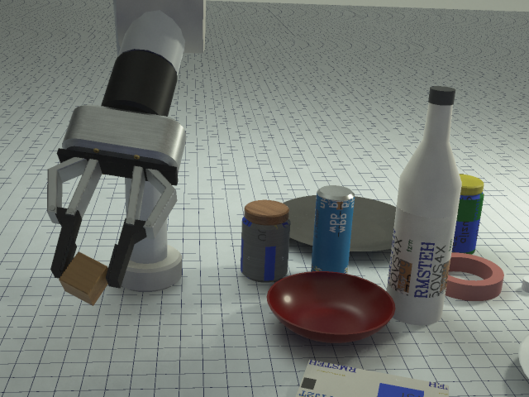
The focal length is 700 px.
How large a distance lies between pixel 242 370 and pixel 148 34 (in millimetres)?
389

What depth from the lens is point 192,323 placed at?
88.2cm

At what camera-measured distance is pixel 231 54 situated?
2869 mm

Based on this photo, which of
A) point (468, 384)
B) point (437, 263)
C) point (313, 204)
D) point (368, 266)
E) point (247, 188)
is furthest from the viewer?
point (247, 188)

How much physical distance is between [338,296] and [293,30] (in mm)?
2936

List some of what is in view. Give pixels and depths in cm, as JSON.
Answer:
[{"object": "can", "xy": [332, 229], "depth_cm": 96.5}]

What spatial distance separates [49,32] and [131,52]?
282.5 cm

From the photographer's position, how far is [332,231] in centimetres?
96.6

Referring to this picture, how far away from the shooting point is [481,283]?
0.969 meters

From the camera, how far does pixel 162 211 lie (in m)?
0.561

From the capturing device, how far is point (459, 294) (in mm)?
969

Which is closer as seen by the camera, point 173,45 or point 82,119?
point 82,119

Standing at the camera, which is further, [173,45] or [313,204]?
[313,204]

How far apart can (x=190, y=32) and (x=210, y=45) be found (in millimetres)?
2466

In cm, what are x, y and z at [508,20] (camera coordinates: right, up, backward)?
(163.7, 119.4, -467.4)

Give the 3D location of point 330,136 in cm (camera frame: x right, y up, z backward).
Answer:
(16.5, 15.6, -174.7)

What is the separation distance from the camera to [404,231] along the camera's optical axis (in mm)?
871

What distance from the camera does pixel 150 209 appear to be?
93.0 centimetres
